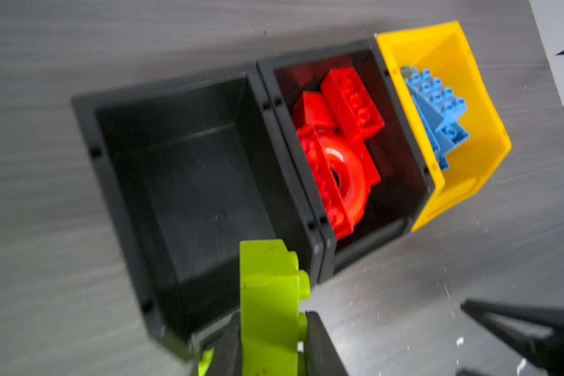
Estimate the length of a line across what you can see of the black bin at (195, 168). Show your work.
Physical span: about 11.8 cm
Edge pixels: (117, 233), (296, 173)
Span in pixels = sqrt((296 - 117)^2 + (233 - 173)^2) = 189 px
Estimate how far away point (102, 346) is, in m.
0.186
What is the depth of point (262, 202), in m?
0.236
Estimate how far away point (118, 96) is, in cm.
14.1
